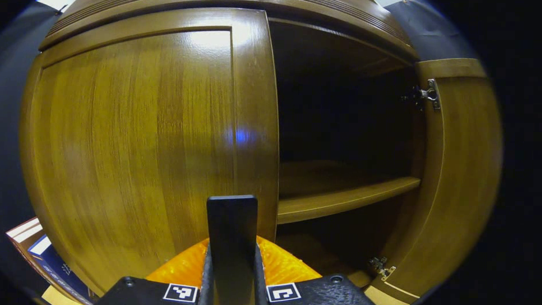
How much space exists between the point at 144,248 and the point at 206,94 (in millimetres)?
160

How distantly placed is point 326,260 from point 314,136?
377 mm

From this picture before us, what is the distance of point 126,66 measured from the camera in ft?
0.301

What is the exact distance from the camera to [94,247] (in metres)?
0.094

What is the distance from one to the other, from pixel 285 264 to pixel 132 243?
0.437ft

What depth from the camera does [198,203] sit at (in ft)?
0.414

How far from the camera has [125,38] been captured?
0.086 metres

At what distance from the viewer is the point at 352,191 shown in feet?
0.667

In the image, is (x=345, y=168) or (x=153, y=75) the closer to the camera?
(x=153, y=75)

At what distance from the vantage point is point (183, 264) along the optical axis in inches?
3.27

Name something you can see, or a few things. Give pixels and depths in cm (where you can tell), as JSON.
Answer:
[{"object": "shelf", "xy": [347, 198], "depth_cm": 18.2}, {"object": "books", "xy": [48, 250]}]

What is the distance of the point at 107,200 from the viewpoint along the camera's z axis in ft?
0.327

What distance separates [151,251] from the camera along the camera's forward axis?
0.117m

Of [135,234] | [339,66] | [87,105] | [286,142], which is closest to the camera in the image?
[87,105]

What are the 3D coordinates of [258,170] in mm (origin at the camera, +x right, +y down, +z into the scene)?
(-9, 15, 135)

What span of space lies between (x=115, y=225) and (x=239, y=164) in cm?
12.7

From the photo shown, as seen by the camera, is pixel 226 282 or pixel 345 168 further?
pixel 345 168

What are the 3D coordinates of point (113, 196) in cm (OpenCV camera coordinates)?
(-12.1, 4.0, 10.2)
